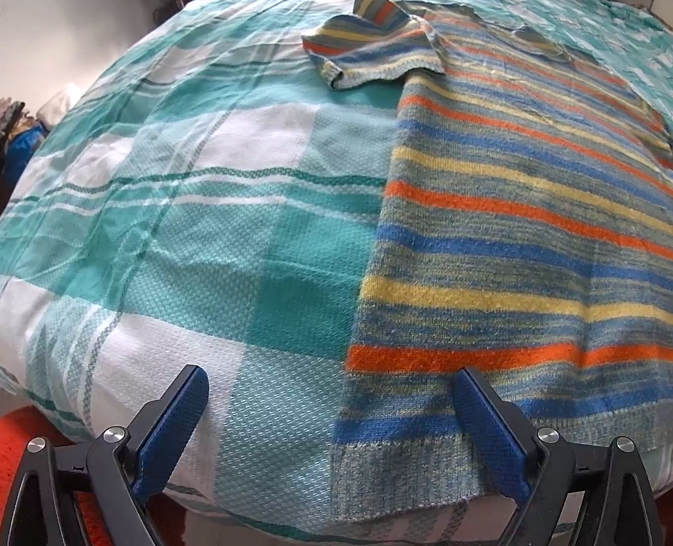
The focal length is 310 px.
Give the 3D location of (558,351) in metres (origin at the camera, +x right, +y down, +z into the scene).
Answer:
(0.097, 0.034, 0.109)

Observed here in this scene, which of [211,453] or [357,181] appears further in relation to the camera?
[357,181]

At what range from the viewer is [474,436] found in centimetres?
8.9

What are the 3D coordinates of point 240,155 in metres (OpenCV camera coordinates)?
(-0.059, -0.073, 0.179)

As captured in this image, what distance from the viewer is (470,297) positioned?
126 mm

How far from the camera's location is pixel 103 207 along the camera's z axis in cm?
17.6

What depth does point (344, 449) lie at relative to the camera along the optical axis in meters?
0.100

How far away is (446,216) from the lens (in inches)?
5.74

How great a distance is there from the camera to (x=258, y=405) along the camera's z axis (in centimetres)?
11.0

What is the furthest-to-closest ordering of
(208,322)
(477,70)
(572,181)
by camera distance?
(477,70) > (572,181) > (208,322)

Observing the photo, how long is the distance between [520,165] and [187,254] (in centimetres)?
19.6

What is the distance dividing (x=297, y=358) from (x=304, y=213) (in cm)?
7.2

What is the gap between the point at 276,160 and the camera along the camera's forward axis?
0.570 feet

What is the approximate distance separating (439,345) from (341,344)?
0.127 ft

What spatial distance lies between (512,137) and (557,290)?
0.354 ft

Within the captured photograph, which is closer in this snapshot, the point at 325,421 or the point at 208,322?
the point at 325,421

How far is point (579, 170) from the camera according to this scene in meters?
0.160

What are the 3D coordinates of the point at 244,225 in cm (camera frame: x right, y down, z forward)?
(-4.6, -2.4, 15.1)

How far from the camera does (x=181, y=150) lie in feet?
0.625

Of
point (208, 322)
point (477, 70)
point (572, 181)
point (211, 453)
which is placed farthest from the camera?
point (477, 70)

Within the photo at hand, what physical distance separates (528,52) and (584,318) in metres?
0.337

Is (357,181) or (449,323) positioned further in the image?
(357,181)

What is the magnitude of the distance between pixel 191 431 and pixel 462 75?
29.8 centimetres
